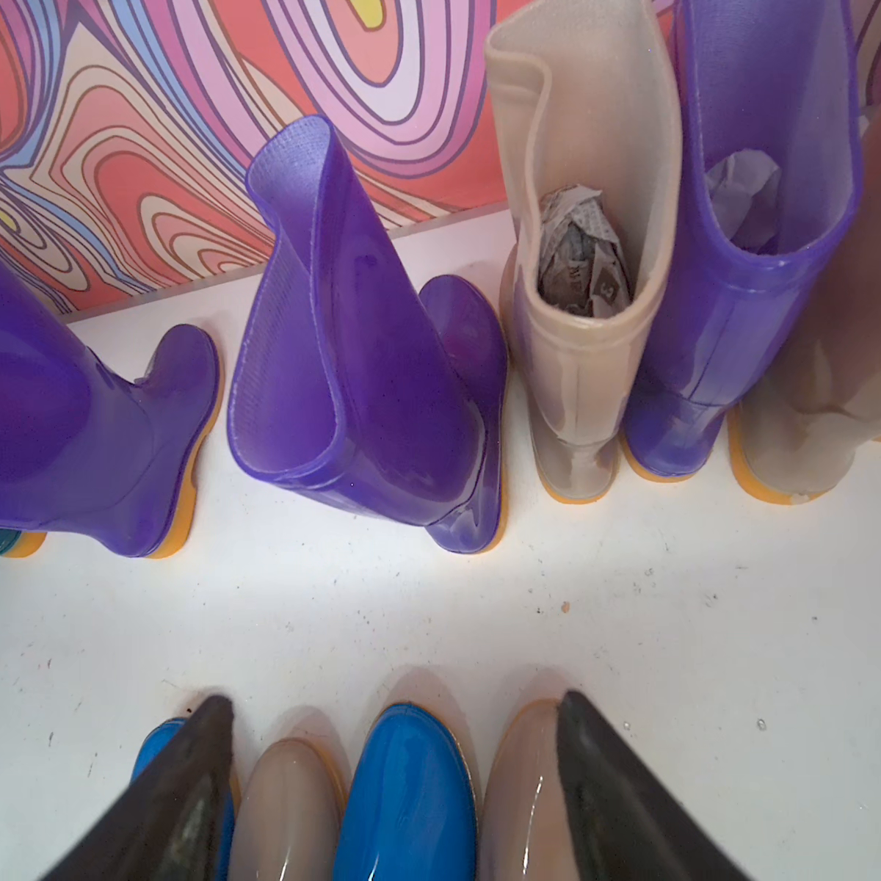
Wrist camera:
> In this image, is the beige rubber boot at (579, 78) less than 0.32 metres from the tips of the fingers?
Yes.
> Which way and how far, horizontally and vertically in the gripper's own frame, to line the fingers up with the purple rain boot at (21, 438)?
0.262 metres to the left, 0.065 metres down.
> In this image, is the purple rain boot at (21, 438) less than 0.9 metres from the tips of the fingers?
Yes.
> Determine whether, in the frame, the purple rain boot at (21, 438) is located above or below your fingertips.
Above.
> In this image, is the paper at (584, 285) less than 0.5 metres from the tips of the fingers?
Yes.
